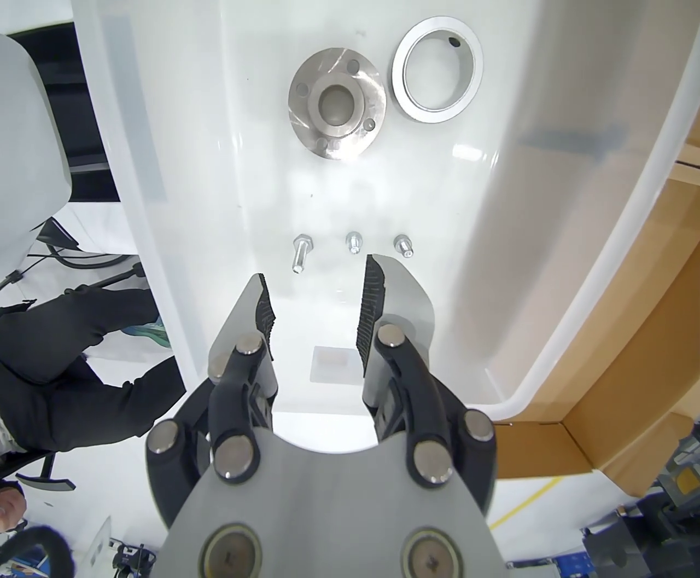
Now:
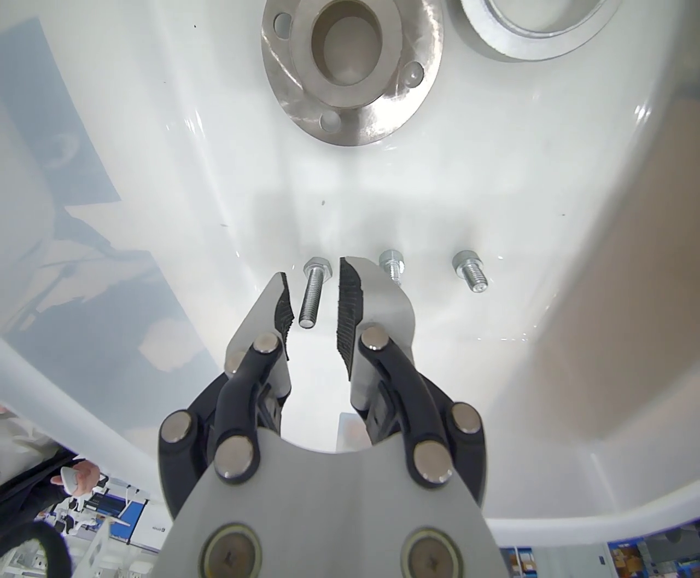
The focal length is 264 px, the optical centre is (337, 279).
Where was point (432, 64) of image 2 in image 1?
[379, 120]
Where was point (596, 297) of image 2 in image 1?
[482, 265]
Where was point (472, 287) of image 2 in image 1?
[405, 258]
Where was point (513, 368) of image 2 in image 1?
[438, 327]
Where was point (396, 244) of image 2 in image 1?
[358, 228]
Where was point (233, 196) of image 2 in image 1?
[249, 186]
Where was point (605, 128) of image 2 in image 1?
[475, 162]
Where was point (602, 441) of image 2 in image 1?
[490, 355]
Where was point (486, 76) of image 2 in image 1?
[409, 130]
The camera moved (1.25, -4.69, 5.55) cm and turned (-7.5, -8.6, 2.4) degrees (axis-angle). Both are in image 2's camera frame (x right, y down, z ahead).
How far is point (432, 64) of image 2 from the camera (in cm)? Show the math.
In image 1: (379, 120)
Lens distortion: too large to triangulate
Estimated depth ≈ 7.8 cm
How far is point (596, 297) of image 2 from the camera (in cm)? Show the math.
In image 1: (482, 265)
Lens distortion: too large to triangulate
Estimated depth ≈ 11.2 cm
